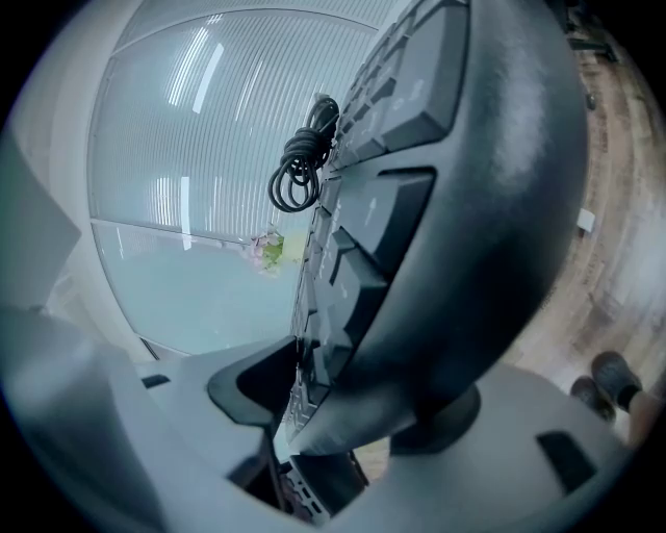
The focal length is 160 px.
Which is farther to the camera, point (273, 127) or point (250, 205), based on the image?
point (250, 205)

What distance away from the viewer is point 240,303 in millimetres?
754

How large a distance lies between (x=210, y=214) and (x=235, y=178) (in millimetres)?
190

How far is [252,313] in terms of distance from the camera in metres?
0.797

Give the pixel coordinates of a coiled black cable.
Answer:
[302, 167]

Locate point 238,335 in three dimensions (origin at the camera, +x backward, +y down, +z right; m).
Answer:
(-0.852, 0.459, -0.620)

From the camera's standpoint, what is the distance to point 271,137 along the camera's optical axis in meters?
0.453

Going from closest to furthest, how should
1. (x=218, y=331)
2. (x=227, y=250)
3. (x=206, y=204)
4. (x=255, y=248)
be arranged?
(x=255, y=248), (x=206, y=204), (x=227, y=250), (x=218, y=331)

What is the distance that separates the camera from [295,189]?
1.821ft

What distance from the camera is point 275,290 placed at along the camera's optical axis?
75.7 cm

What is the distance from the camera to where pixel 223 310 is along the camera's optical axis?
0.753m

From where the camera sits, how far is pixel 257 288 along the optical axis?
735 mm

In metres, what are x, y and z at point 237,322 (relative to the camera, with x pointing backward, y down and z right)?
(-0.805, 0.346, -0.582)

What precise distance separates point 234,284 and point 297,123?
0.757 metres

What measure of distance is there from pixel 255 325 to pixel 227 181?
0.767m

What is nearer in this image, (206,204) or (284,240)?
(284,240)

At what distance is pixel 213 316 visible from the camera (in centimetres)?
76.1

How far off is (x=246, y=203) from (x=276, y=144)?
0.254m
